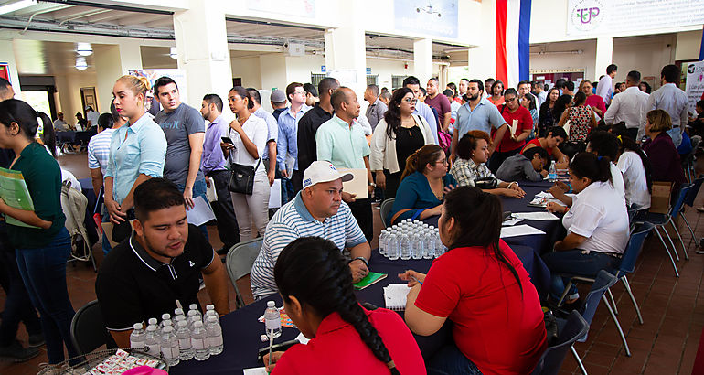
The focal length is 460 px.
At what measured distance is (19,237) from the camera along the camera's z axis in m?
2.47

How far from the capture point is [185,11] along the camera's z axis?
22.1 ft

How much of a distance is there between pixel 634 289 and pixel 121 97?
4134mm

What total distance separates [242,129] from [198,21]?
10.4ft

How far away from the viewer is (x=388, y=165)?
15.6 ft

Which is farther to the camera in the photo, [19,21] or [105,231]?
[19,21]

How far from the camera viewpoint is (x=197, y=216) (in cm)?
351

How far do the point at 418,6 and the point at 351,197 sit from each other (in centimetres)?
964

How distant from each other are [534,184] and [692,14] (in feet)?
39.4

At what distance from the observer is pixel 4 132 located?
7.87 ft

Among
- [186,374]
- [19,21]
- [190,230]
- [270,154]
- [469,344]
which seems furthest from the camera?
[19,21]

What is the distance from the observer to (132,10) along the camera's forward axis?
664 centimetres

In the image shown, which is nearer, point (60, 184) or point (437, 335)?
point (437, 335)

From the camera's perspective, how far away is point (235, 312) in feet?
6.38

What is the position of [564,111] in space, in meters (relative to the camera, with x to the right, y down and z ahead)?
(3.56, -1.28, 7.66)

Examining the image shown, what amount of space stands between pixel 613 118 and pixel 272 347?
8.00m

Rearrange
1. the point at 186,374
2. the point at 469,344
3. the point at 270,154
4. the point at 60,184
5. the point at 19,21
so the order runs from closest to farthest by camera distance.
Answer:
the point at 186,374
the point at 469,344
the point at 60,184
the point at 270,154
the point at 19,21

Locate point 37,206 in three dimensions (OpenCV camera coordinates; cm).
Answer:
(-167, 10, 243)

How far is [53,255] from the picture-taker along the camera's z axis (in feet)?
8.34

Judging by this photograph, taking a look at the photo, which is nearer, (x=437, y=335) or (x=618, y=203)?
(x=437, y=335)

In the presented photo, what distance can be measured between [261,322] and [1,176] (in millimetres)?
1718

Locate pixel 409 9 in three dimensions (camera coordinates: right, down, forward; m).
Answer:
(1.40, -4.36, 11.23)

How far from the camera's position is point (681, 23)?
42.3ft
